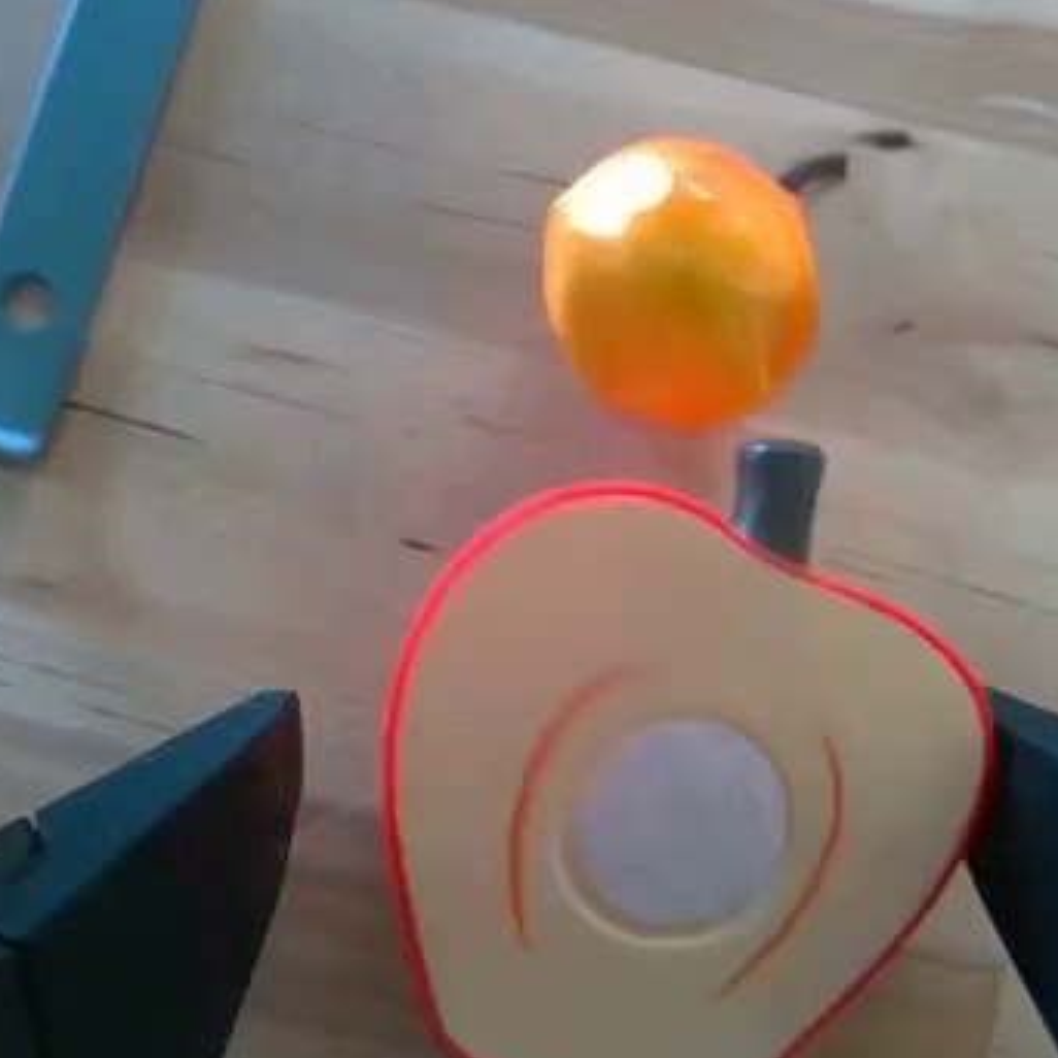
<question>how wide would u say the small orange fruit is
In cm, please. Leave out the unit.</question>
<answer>2.8</answer>
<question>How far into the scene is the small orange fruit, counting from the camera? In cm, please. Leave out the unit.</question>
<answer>10.0</answer>
